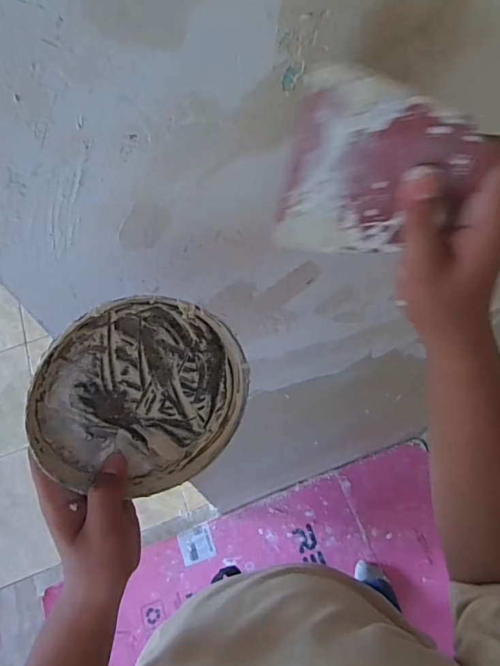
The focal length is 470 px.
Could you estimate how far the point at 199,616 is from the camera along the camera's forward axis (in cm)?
40.7

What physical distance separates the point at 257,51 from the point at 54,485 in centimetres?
29.0

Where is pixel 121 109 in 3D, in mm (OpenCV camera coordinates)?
(-64, -112, 233)

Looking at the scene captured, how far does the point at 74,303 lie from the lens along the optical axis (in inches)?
13.51

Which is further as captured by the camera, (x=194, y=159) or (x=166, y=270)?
(x=166, y=270)

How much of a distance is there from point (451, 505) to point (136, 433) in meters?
0.253

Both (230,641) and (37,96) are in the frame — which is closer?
(37,96)

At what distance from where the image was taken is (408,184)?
0.837ft

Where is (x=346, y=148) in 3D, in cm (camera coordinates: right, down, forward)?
(5.1, -9.8, 24.7)

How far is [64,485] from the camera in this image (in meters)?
0.318

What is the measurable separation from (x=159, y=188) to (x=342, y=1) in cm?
13.7

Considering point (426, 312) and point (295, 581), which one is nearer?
point (426, 312)

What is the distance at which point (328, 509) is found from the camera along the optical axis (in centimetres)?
142.5

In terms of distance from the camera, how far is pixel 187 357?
337 mm

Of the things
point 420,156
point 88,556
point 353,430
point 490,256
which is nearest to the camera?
point 420,156

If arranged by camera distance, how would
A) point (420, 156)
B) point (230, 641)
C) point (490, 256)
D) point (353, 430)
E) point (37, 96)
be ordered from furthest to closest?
point (353, 430), point (230, 641), point (490, 256), point (420, 156), point (37, 96)

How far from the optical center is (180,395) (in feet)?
1.133

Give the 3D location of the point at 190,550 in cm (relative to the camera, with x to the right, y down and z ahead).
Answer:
(-17.7, 64.6, 138.5)

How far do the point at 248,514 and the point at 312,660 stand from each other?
1171 millimetres

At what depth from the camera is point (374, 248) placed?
12.11 inches

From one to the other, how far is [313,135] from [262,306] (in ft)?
0.718

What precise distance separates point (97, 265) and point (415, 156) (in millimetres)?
211

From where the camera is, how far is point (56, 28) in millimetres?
194
